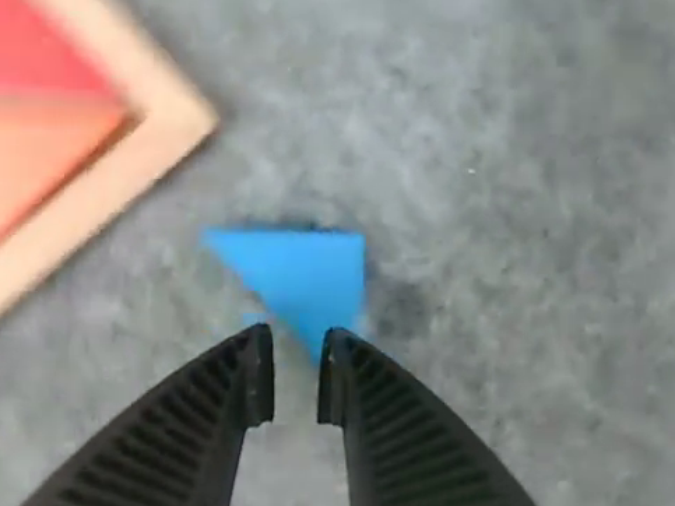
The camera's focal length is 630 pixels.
Query: Depth-wise, which is further back, point column 647, row 424 or point column 603, row 63?
Result: point column 647, row 424
Query: Is point column 626, row 108 at less than 25 cm from the camera? Yes or no?
Result: yes
Query: Estimate how far from the lens point column 428, row 45 is. In centimeters, please. A rough figure will do.
Result: roughly 14 cm
